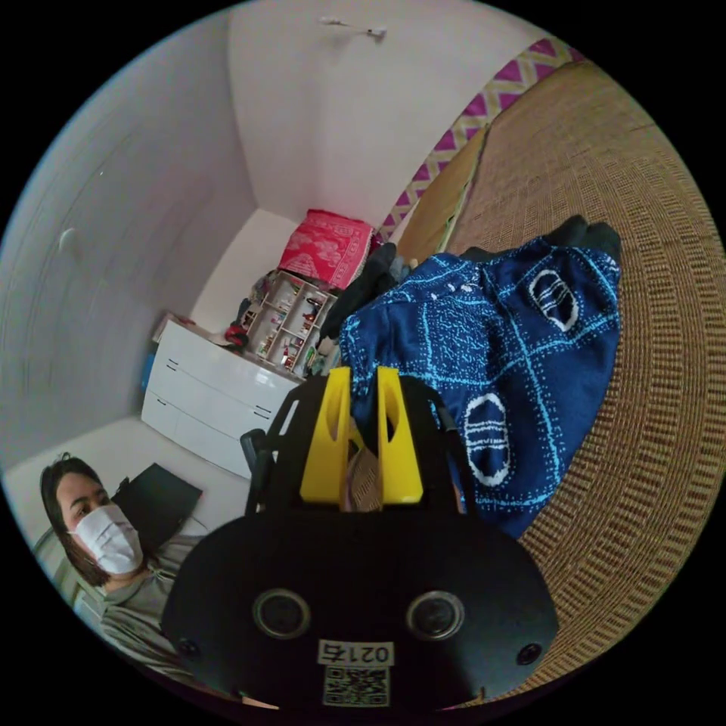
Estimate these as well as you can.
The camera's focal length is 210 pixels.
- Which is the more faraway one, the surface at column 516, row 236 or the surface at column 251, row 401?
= surface at column 251, row 401
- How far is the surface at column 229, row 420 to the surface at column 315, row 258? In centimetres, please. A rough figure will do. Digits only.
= 213
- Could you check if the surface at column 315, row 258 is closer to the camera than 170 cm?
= No.
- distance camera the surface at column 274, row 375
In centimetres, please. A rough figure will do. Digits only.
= 222
